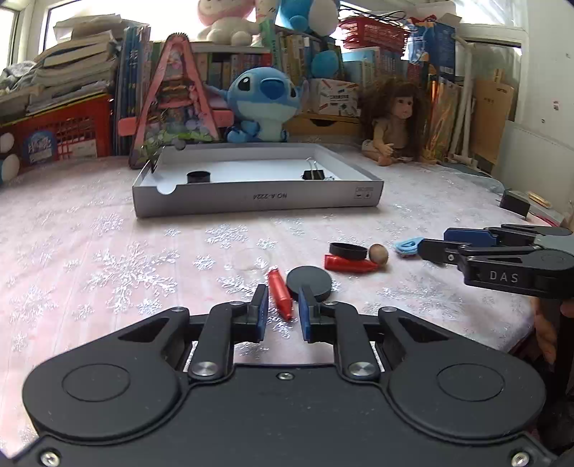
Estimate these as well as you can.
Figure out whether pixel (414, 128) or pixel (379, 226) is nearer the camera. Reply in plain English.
Between pixel (379, 226) and pixel (414, 128), the one that comes first in depth is pixel (379, 226).
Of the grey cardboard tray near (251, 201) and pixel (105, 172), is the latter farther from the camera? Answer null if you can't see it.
yes
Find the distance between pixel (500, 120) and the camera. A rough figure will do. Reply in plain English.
Along the camera's viewing axis, pixel (500, 120) is 62 centimetres out.
